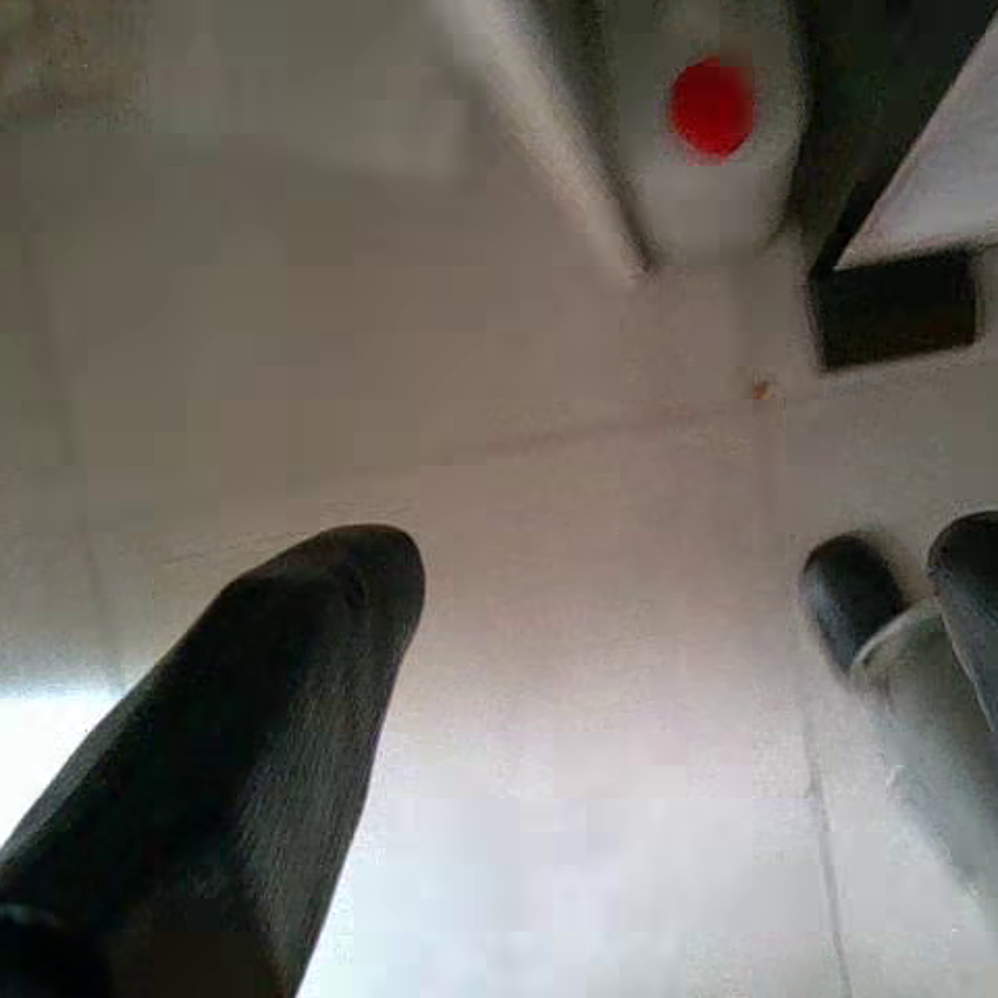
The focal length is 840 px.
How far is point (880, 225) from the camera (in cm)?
49.7
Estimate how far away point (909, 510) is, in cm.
60.4
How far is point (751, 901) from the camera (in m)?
0.621
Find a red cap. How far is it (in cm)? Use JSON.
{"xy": [707, 115], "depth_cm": 38.4}
